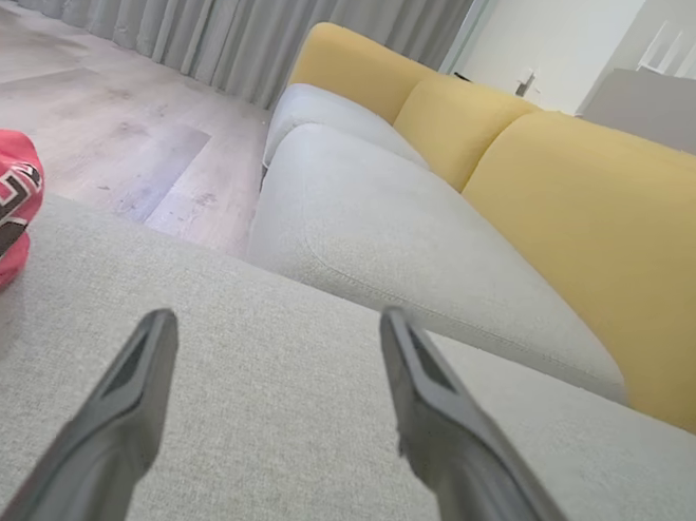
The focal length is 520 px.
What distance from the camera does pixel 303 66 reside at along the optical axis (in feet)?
9.19

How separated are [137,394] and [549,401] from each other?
0.47 metres

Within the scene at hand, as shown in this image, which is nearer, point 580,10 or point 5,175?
point 5,175

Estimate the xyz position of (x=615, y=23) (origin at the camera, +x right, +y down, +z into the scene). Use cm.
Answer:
(90.9, -81.3, 191.7)

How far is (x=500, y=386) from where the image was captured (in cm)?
45.9

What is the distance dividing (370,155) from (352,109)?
105.6 cm

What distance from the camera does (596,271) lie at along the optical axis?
1050 mm

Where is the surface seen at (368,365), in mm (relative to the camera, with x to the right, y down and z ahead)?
(14, 78, 383)

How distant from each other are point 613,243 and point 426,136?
1333mm

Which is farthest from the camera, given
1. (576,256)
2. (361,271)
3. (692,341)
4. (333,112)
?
(333,112)

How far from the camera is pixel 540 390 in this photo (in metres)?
0.50

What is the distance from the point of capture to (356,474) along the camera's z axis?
0.28 meters

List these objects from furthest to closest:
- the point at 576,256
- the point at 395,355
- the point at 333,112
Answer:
the point at 333,112 > the point at 576,256 > the point at 395,355

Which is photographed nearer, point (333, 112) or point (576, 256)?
point (576, 256)

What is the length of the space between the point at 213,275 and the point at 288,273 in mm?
294

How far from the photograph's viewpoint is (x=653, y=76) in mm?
1674

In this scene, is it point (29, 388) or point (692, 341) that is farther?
point (692, 341)

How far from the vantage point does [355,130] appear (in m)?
1.79

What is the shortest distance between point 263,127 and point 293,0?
97.7cm

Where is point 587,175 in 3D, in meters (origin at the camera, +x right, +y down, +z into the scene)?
(0.521, -0.185, 1.218)

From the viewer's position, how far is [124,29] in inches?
130.07

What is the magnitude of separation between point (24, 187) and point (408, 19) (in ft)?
12.06

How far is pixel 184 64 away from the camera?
343.7cm
